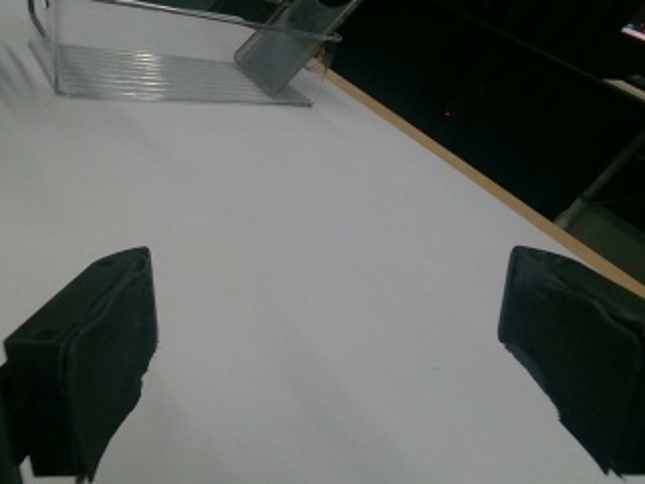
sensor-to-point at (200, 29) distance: 34.4 cm
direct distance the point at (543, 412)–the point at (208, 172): 24.8 cm
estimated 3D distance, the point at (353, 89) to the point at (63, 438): 59.4 cm
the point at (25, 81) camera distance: 29.7 cm
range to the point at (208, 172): 29.8 cm
